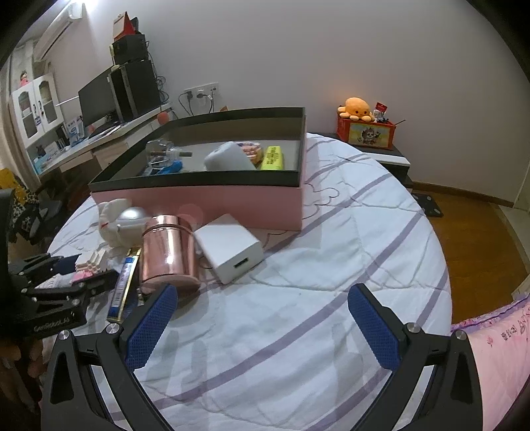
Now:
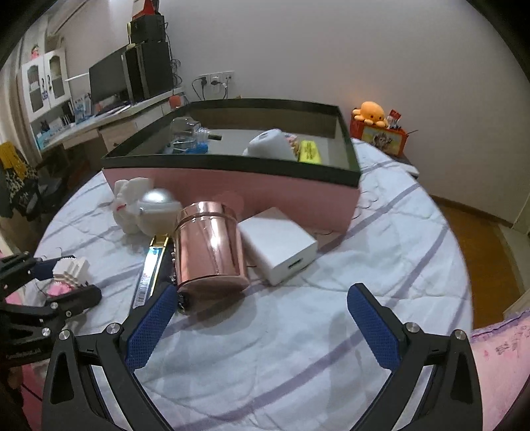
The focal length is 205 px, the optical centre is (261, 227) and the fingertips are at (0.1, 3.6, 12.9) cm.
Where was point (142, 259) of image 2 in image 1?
[122, 267]
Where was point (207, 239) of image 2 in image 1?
[161, 246]
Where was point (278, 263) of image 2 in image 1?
[221, 263]
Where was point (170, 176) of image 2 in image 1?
[142, 195]
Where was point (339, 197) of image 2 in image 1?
[284, 198]
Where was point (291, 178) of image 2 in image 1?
[240, 186]
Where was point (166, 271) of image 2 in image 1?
[138, 275]
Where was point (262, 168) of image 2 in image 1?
[213, 181]
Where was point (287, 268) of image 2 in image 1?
[233, 267]
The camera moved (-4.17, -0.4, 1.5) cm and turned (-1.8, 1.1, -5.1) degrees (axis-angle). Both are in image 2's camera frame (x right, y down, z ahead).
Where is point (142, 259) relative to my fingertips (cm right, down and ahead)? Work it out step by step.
In image 1: (122, 267)
Lens distortion: too large to triangulate
Depth ≈ 14.9 cm
Right of the camera ≈ -9.9 cm
Down from the camera ≈ 2.7 cm
Offset = (right, down, depth) - fingertips = (-9.9, 2.7, 14.9) - (0.1, 3.6, 12.9) = (-10.0, -0.9, 2.0) cm
Between the fingers? no
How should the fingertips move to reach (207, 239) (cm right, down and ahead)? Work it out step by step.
In image 1: (161, 246)
Lens distortion: too large to triangulate
Depth ≈ 11.2 cm
Right of the camera = (x - centre x) · depth / focal length = (207 - 261) · 11.2 / 205 = -3.0 cm
Down from the camera = (y - centre y) · depth / focal length = (239 - 227) · 11.2 / 205 = 0.7 cm
Offset = (right, down, depth) - fingertips = (-3.0, 0.7, 11.2) - (0.1, 3.6, 12.9) = (-3.1, -2.9, -1.7) cm
Between the fingers? no
